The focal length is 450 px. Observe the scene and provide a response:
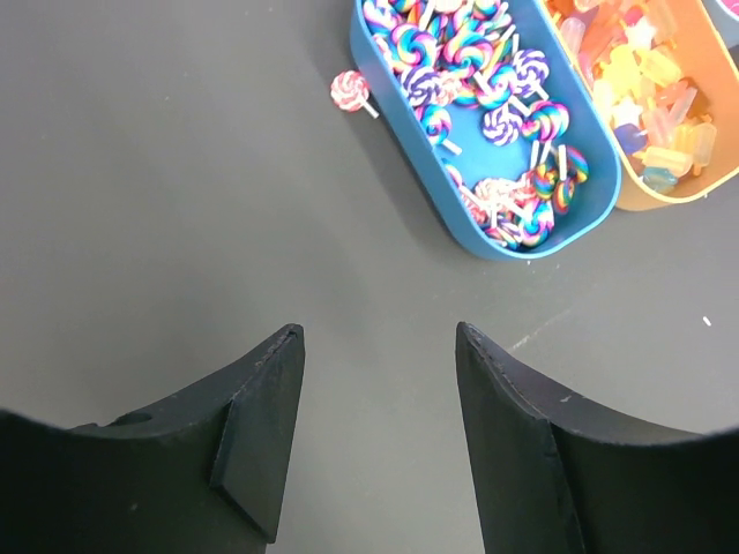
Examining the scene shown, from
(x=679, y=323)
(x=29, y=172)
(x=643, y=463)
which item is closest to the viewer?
(x=643, y=463)

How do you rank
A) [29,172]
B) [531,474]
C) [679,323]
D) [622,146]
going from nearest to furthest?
[531,474] → [29,172] → [622,146] → [679,323]

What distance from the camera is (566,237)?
258mm

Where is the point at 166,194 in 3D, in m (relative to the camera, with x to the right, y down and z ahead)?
(-0.118, -0.047, 0.254)

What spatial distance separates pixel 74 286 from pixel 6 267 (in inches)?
1.37

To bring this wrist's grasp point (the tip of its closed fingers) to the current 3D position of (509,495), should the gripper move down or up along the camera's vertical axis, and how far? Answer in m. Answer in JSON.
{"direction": "down", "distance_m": 0.023}

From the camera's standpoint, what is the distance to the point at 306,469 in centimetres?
26.2

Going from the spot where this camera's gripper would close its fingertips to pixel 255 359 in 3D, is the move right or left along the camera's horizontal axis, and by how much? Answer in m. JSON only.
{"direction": "left", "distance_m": 0.030}

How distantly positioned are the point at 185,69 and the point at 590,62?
253mm

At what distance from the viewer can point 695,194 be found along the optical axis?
27.1 centimetres

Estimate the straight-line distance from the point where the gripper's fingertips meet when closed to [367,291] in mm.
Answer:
124

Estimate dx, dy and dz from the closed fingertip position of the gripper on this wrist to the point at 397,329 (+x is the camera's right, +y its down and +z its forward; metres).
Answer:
(0.013, 0.012, 0.126)

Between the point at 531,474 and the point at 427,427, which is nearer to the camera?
the point at 531,474

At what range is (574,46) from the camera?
28.5 centimetres

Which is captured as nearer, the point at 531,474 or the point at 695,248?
the point at 531,474

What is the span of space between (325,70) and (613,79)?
19.0 centimetres

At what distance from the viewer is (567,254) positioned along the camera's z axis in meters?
0.299

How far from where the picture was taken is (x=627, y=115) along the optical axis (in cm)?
29.7

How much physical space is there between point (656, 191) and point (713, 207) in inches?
2.82

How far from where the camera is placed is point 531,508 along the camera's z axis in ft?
0.242

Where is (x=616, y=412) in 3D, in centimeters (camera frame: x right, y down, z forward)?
(4.3, 2.4, 8.0)

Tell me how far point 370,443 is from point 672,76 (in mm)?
311

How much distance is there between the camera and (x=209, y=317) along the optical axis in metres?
0.256

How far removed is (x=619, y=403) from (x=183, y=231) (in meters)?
0.300

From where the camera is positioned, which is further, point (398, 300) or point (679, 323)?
point (679, 323)

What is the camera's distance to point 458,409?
28.1cm

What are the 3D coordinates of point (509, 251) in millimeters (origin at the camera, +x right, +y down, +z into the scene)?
(73, -15, 246)
